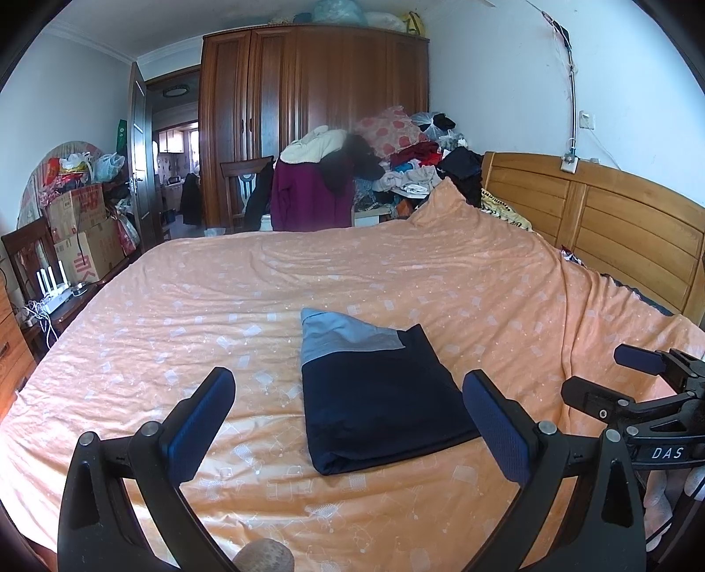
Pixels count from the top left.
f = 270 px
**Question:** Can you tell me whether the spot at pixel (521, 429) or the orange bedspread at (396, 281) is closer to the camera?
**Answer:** spot at pixel (521, 429)

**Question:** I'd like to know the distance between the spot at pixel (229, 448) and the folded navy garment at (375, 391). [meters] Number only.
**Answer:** 0.25

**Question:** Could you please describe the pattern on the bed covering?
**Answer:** It has small, pale printed shapes scattered across it.

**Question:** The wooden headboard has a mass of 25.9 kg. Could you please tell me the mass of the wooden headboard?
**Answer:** 25.9 kg

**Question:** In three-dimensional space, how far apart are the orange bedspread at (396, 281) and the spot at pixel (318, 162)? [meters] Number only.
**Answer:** 1.07

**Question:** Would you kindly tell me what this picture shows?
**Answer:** It shows a cluttered bedroom with a folded dark garment lying on a bed, seen from behind a pair of gripper jaws.

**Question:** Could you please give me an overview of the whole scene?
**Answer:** A bed with an orange cover fills most of the view, with a folded navy and grey cloth item on it and black gripper jaws in the foreground. Behind it are a tall brown wardrobe, a chair draped with clothes and a large heap of clothing. On the left, an open door leads to another room, near stacked cardboard boxes and a white router with antennas.

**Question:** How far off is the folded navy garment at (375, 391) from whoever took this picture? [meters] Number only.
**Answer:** 0.42

